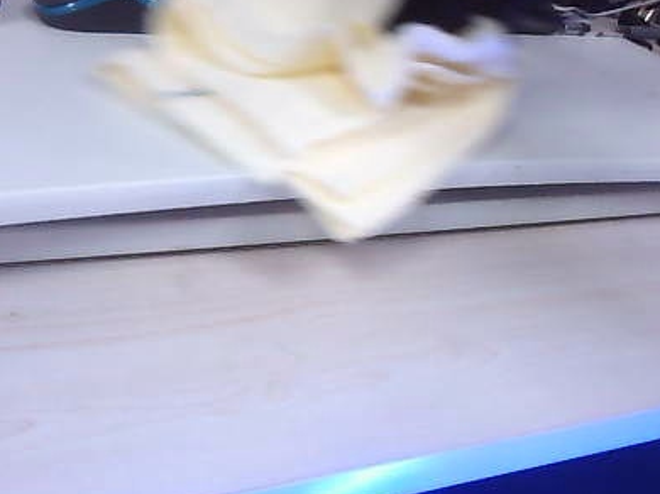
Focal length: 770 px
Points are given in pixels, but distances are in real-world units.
[INFO] the spot at pixel <539, 373> ↔ the spot at pixel <346, 229> distance: 12.2 cm
[INFO] the spot at pixel <346, 229> camera depth: 40.1 cm
[INFO] the spot at pixel <432, 401> depth from viewpoint: 35.3 cm
[INFO] further back: the spot at pixel <61, 332> or the spot at pixel <437, 313>: the spot at pixel <437, 313>
[INFO] Euclidean the spot at pixel <437, 313>–the spot at pixel <432, 401>: 7.1 cm
[INFO] the spot at pixel <312, 367> depth from viewpoint: 35.5 cm
[INFO] distance the spot at pixel <635, 95> to the spot at pixel <312, 367>: 39.9 cm
